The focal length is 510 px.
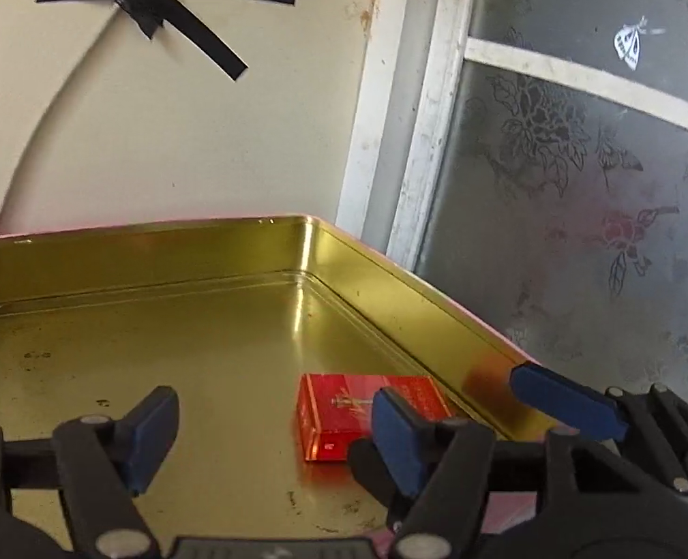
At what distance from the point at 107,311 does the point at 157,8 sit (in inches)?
9.86

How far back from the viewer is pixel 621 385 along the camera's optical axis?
0.43 m

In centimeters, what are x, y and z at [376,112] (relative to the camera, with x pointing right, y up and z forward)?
(3.8, 17.9, 52.7)

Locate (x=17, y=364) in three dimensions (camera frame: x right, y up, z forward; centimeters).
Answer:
(-22.0, -5.9, 29.1)

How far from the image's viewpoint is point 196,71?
399 mm

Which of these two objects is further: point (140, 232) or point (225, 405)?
point (140, 232)

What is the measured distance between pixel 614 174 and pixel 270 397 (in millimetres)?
352

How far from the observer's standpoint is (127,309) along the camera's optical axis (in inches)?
15.15

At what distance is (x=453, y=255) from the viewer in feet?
1.85

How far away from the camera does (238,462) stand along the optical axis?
0.886 feet

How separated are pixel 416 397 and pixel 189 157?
0.939 ft

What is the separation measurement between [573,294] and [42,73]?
501 mm

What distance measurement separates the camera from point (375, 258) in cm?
40.3

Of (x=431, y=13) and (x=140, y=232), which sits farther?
(x=431, y=13)

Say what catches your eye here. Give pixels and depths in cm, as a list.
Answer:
- open tin box (150, 318): 38.2 cm
- red packet (340, 412): 28.6 cm

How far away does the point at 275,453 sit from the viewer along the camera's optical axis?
11.15 inches

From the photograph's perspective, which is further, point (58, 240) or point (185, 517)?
point (58, 240)

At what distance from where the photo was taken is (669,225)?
379 millimetres
